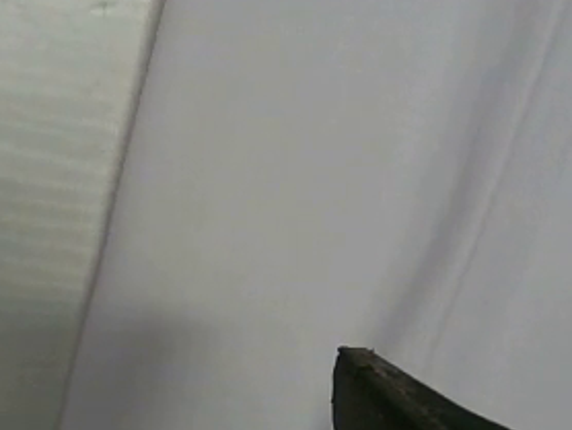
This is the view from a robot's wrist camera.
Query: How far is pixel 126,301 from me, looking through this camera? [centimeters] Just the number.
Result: 20.8
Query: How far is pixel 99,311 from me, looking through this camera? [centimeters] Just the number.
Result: 20.5
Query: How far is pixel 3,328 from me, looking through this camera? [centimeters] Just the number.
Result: 19.5
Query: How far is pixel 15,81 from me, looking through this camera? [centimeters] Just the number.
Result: 18.5
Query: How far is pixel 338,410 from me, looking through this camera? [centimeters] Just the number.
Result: 14.9
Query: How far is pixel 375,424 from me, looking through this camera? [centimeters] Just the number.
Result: 12.5
